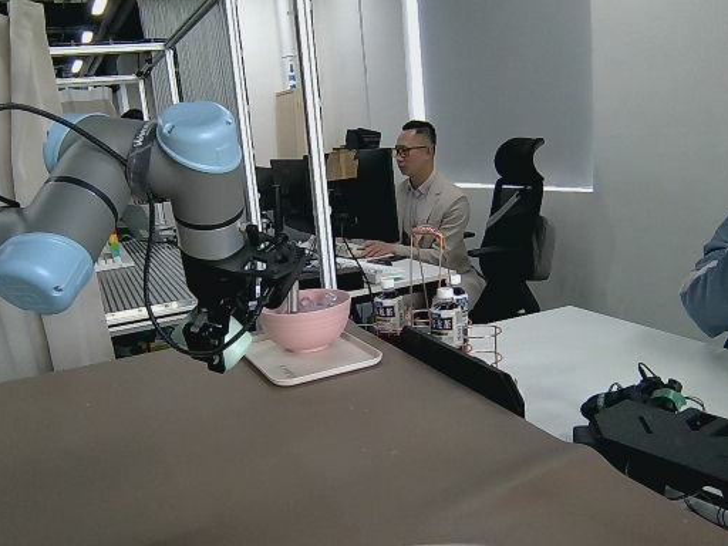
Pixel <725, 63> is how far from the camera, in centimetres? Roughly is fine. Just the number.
264
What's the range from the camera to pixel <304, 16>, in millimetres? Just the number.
1424
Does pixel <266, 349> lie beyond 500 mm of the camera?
Yes
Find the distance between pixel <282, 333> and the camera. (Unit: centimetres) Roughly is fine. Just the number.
129
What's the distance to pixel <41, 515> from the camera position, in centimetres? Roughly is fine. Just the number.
79
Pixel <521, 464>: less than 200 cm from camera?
Yes
